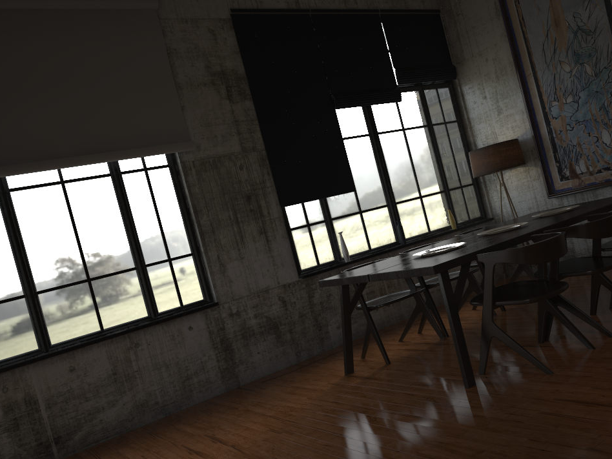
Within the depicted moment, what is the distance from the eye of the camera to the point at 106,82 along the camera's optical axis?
6.12 meters

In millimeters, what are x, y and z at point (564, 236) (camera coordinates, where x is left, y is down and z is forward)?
(-2025, 57, 4499)

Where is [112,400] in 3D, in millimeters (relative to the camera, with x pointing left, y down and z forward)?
(1950, 1725, 5695)

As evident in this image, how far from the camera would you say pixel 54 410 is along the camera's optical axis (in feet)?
17.7

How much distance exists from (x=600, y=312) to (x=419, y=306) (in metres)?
1.80

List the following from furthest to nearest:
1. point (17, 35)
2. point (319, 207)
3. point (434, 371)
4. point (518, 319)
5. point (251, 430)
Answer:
point (319, 207) → point (518, 319) → point (17, 35) → point (434, 371) → point (251, 430)

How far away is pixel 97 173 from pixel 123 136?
0.48m

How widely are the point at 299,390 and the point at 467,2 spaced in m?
6.49

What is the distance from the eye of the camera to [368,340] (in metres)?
6.08

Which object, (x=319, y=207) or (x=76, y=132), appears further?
(x=319, y=207)

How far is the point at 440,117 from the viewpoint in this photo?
9.04 metres

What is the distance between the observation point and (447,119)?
9.12 m

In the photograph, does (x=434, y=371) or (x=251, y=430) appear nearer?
(x=251, y=430)

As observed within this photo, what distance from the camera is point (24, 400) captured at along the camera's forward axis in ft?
17.3

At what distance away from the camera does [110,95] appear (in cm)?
612

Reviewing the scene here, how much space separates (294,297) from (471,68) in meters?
4.76

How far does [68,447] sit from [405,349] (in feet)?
11.6

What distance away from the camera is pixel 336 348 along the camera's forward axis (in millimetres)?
7182

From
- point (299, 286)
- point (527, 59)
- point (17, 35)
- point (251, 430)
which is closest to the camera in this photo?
point (251, 430)

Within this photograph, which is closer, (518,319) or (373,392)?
(373,392)

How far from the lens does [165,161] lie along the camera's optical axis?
6.49 metres

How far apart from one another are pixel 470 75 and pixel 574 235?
486 centimetres

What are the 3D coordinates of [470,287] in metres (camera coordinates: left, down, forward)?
(-1.99, 0.70, 6.90)
